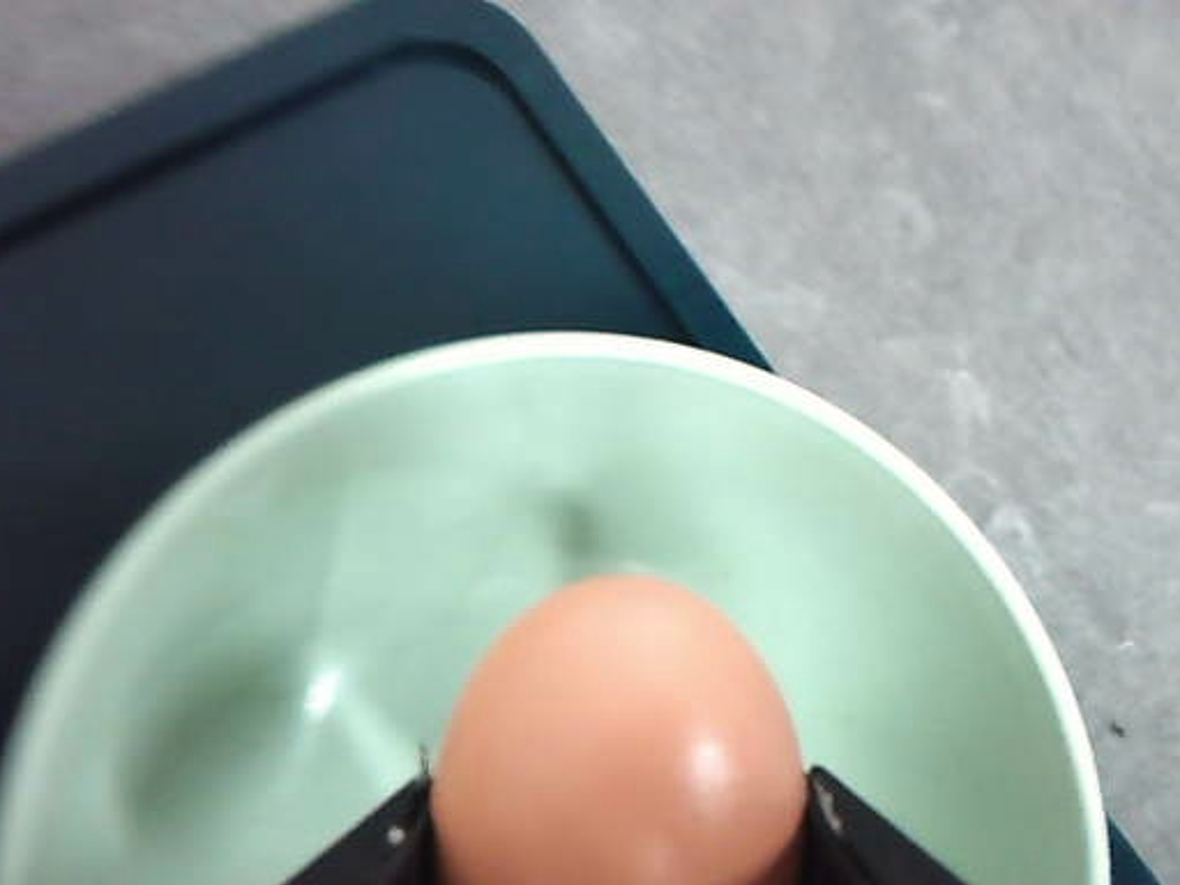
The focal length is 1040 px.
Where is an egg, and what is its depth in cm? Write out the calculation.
Pixel: (616, 793)
Edge pixels: (436, 831), (800, 831)
Span in pixels = 800 - 436 = 364 px
Physical span ≈ 3.9 cm
Depth = focal length * physical span / span in pixels = 1040 * 3.9 / 364 = 11.1 cm
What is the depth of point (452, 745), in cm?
11.4
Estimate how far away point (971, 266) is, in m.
0.234
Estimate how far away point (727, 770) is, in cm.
10.7
